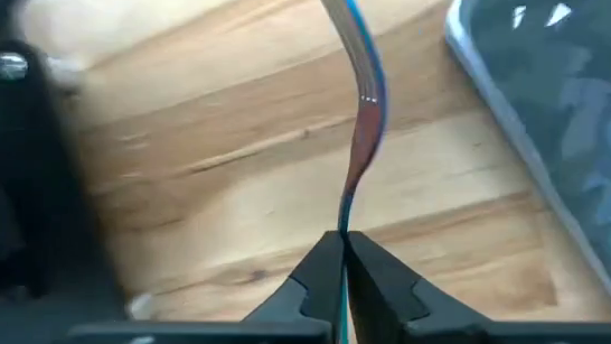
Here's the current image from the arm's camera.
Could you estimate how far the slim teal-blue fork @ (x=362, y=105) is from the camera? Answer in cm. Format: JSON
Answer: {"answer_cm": 14.3}
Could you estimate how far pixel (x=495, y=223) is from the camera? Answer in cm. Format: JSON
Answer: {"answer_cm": 13.9}
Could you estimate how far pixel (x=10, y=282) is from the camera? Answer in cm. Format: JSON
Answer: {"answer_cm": 13.4}
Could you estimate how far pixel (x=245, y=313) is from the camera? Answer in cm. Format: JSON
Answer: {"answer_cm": 16.1}
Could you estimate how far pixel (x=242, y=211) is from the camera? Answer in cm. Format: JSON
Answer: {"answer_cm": 15.6}
